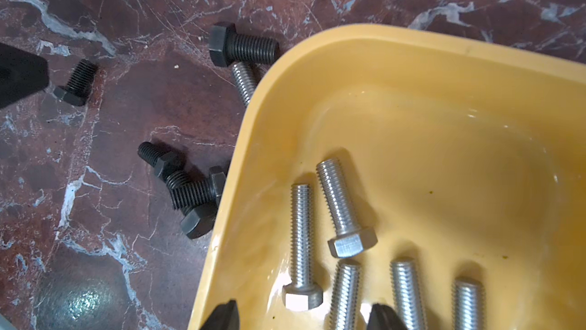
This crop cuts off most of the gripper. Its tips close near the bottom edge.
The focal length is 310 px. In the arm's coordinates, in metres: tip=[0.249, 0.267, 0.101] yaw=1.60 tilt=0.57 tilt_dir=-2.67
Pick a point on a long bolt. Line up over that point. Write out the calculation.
Long bolt: pixel (330, 175)
Going straight down, the gripper lands at: (336, 253)
Gap right in the image ≈ -0.005 m
Gap up in the image ≈ 0.036 m
Image right, in the arm's axes = (cos(yaw), sin(yaw)) = (cos(1.60), sin(1.60)) = (-0.029, 1.000)
Image up, in the arm's axes = (-sin(yaw), cos(yaw)) = (-1.000, -0.029)
Move = gap right * image right + gap up * image up = -0.005 * (-0.029, 1.000) + 0.036 * (-1.000, -0.029) = (-0.036, -0.006) m
Target = tip + move = (0.249, 0.267) + (-0.036, -0.006) = (0.213, 0.261) m
Distance to move = sqrt((-0.036)^2 + (-0.006)^2) = 0.036 m
Already lined up (within 0.02 m)? 0.036 >= 0.02, so no
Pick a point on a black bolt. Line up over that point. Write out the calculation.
Black bolt: pixel (230, 45)
Going straight down, the gripper lands at: (336, 253)
Gap right in the image ≈ -0.066 m
Gap up in the image ≈ 0.109 m
Image right, in the arm's axes = (cos(yaw), sin(yaw)) = (cos(1.60), sin(1.60)) = (-0.029, 1.000)
Image up, in the arm's axes = (-sin(yaw), cos(yaw)) = (-1.000, -0.029)
Move = gap right * image right + gap up * image up = -0.066 * (-0.029, 1.000) + 0.109 * (-1.000, -0.029) = (-0.107, -0.069) m
Target = tip + move = (0.249, 0.267) + (-0.107, -0.069) = (0.142, 0.198) m
Distance to move = sqrt((-0.107)^2 + (-0.069)^2) = 0.127 m
Already lined up (within 0.02 m)? 0.127 >= 0.02, so no
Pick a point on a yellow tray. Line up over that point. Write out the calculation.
Yellow tray: pixel (525, 171)
Going straight down, the gripper lands at: (336, 253)
Gap right in the image ≈ 0.095 m
Gap up in the image ≈ 0.040 m
Image right, in the arm's axes = (cos(yaw), sin(yaw)) = (cos(1.60), sin(1.60)) = (-0.029, 1.000)
Image up, in the arm's axes = (-sin(yaw), cos(yaw)) = (-1.000, -0.029)
Move = gap right * image right + gap up * image up = 0.095 * (-0.029, 1.000) + 0.040 * (-1.000, -0.029) = (-0.043, 0.094) m
Target = tip + move = (0.249, 0.267) + (-0.043, 0.094) = (0.206, 0.361) m
Distance to move = sqrt((-0.043)^2 + 0.094^2) = 0.103 m
Already lined up (within 0.02 m)? 0.103 >= 0.02, so no
